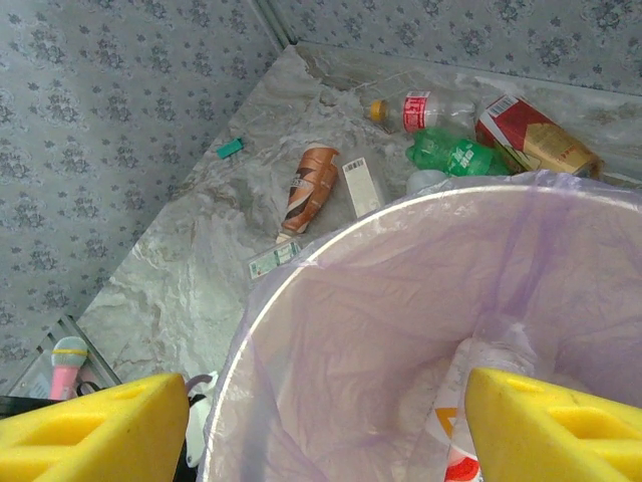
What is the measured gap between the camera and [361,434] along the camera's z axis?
345mm

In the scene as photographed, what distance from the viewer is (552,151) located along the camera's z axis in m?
0.437

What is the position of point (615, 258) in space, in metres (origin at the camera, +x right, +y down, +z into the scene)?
(0.149, 0.009, 0.197)

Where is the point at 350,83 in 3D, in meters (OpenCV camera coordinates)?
(0.051, -0.285, 0.708)

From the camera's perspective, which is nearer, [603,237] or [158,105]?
[603,237]

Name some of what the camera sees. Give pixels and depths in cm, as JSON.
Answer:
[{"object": "orange-brown bottle", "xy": [311, 185], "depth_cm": 57.4}, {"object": "pink-lined bin", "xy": [331, 332], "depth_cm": 26.4}, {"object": "orange-capped bottle", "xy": [416, 110], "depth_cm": 54.9}, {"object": "green bottle", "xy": [456, 156], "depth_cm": 48.7}, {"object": "red carton", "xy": [537, 136], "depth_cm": 45.0}]

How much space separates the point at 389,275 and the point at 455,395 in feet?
0.624

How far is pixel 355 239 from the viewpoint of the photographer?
0.217m

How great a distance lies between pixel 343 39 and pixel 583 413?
812 mm

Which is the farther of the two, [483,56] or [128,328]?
[128,328]

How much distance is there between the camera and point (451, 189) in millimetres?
203

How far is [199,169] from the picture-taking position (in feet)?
2.542

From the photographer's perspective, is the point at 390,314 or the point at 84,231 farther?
the point at 84,231

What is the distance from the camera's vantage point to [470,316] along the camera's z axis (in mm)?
360

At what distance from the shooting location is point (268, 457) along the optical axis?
0.222 meters

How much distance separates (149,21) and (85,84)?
154mm

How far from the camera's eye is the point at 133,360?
2.072 ft

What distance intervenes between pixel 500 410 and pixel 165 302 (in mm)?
659
